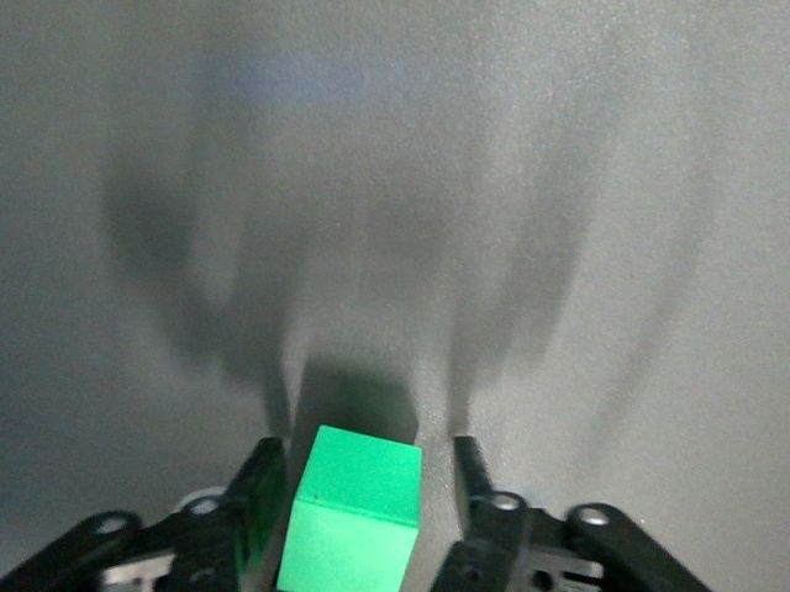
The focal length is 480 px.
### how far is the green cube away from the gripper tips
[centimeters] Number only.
3.7

